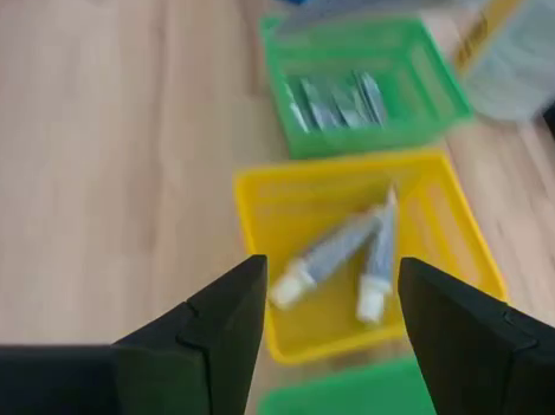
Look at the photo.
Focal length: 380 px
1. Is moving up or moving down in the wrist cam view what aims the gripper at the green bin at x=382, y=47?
up
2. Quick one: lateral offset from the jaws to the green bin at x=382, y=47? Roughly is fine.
right: 6 cm
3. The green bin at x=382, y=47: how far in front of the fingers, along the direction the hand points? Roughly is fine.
28 cm
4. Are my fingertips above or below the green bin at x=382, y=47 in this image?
below
